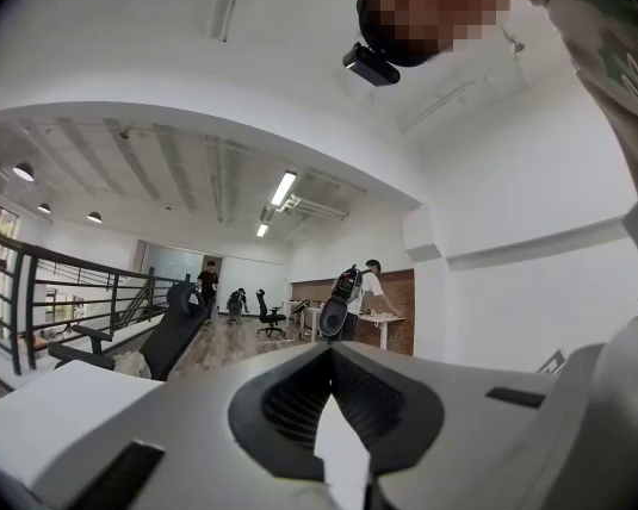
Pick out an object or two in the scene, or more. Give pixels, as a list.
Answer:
- white slab (342, 455)

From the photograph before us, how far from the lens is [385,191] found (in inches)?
65.64

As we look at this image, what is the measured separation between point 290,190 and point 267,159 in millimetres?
642

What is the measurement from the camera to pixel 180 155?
2.76 m

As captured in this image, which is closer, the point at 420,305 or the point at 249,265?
the point at 420,305

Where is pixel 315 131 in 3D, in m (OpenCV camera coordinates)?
(-0.030, -0.975, 1.257)

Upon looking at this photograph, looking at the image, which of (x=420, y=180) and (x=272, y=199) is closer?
(x=420, y=180)

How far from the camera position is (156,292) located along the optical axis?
338.7 centimetres

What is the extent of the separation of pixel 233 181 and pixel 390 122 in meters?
3.19

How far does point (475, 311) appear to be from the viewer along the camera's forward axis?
1403 mm

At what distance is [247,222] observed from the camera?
537.7 centimetres

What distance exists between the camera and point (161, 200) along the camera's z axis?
171.13 inches

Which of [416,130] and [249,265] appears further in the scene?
[249,265]

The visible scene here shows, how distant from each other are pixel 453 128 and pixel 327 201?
2.66m

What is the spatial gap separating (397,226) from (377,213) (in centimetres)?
50.6

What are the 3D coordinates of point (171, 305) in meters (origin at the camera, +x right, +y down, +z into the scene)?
(-0.789, 0.271, 0.787)

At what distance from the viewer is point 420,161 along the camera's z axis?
1.97 meters

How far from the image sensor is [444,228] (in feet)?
5.61
